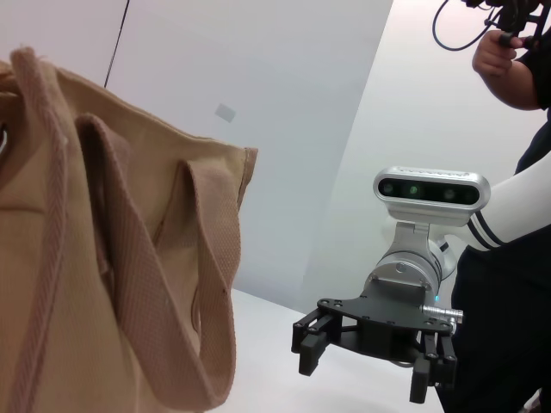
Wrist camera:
Prompt: Guess how far point (244, 381) is from the lens. Report lengths in mm.
Response: 514

Prompt: Next: point (372, 87) or point (295, 95), which is closer to the camera?
Response: point (295, 95)

Prompt: depth of point (373, 389)
Report lengths in mm.
Response: 604

Prompt: Depth estimate for point (374, 233), please. Report lengths in mm.
Response: 1726

Prompt: Give me the depth of point (500, 111). Report lengths in mm.
Response: 1695

Prompt: What distance is there between point (244, 381) and point (295, 95) (mm)?
Response: 469

Prompt: From the camera, how far is point (108, 48) (mm)?
Response: 771

